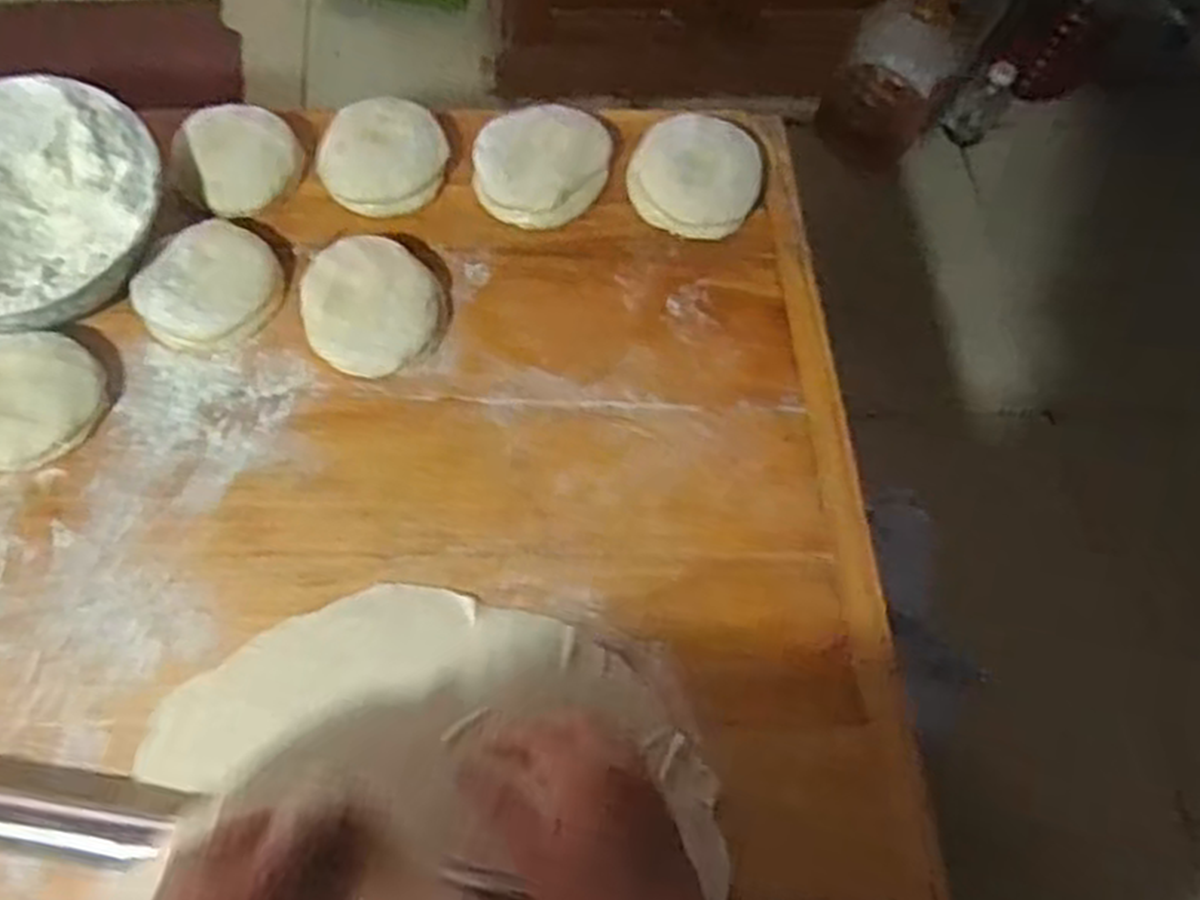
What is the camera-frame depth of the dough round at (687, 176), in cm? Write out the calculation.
Opposite edges: (625, 176), (765, 176)
Physical size parallel to the image plane: about 10.4 cm
Apparent size = 765 - 625 = 140 px
Focal length: about 1030 px
Depth = focal length * physical size / apparent size = 1030 * 10.4 / 140 = 76.5 cm
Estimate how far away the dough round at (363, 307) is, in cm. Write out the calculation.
Opposite edges: (298, 304), (445, 304)
Physical size parallel to the image plane: about 10.1 cm
Apparent size = 445 - 298 = 147 px
Depth = focal length * physical size / apparent size = 1030 * 10.1 / 147 = 70.8 cm
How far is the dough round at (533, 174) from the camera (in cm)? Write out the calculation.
Opposite edges: (471, 163), (612, 163)
Physical size parallel to the image plane: about 10.6 cm
Apparent size = 612 - 471 = 141 px
Depth = focal length * physical size / apparent size = 1030 * 10.6 / 141 = 77.4 cm
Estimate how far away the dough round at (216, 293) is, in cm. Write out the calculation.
Opposite edges: (129, 284), (285, 284)
Physical size parallel to the image plane: about 10.8 cm
Apparent size = 285 - 129 = 156 px
Depth = focal length * physical size / apparent size = 1030 * 10.8 / 156 = 71.3 cm
